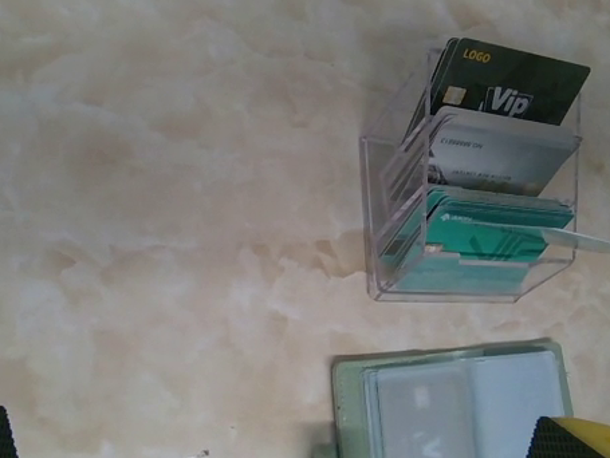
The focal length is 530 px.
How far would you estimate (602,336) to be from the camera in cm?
36.0

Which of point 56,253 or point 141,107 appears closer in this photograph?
point 56,253

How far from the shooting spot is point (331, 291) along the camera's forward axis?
28.3cm

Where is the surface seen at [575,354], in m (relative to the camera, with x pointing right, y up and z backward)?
(0.173, -0.081, -0.347)

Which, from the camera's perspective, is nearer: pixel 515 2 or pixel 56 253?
pixel 56 253

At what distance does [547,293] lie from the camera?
1.140 feet

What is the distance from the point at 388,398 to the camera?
276 millimetres

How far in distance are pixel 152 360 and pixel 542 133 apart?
0.735ft

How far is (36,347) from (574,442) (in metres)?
0.208

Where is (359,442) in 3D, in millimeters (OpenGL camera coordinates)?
(28, -108, -264)

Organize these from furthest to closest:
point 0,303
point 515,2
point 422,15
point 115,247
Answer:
point 515,2 → point 422,15 → point 115,247 → point 0,303

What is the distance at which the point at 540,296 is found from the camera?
0.345 meters

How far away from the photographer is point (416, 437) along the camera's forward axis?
27.7 centimetres

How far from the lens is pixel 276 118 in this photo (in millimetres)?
292

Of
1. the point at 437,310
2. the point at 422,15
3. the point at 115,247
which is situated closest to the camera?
the point at 115,247

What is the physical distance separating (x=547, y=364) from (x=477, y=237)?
105mm

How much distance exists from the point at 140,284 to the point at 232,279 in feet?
0.149

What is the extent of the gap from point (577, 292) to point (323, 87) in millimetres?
215

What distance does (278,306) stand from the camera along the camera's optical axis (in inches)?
10.57

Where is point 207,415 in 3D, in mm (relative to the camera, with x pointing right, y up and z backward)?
(-46, -88, -242)

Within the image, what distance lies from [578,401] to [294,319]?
7.87 inches

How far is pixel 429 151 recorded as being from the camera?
26.1 cm
